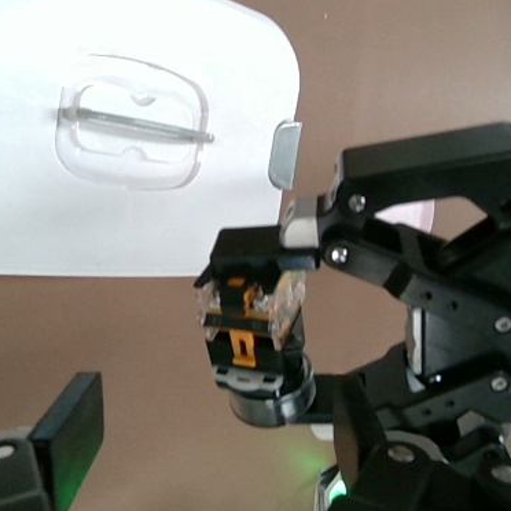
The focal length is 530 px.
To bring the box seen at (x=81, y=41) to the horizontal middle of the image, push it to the right.
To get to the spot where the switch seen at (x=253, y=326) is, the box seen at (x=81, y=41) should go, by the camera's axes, 12 cm to the right, 16 cm down and 17 cm back.
